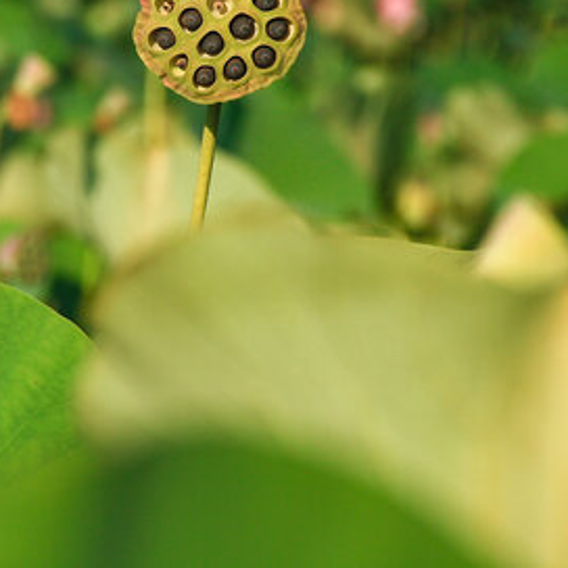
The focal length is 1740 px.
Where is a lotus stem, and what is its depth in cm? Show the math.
Position in the image: (205, 168)
Opposite edges: (195, 230), (218, 103)
Size in pixels = sqrt((218 - 195)^2 + (230 - 103)^2) = 129 px
True size ≈ 7.4 cm
Distance = focal length * true size / size in pixels = 1740 * 7.4 / 129 = 99.8 cm
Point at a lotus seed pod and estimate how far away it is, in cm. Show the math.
Position in the image: (218, 21)
Opposite edges: (136, 21), (305, 21)
Size in pixels = 305 - 136 = 169 px
True size ≈ 9.5 cm
Distance = focal length * true size / size in pixels = 1740 * 9.5 / 169 = 97.8 cm
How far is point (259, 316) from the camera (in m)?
0.765
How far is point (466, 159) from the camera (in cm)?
280.7
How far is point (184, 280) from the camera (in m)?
0.756
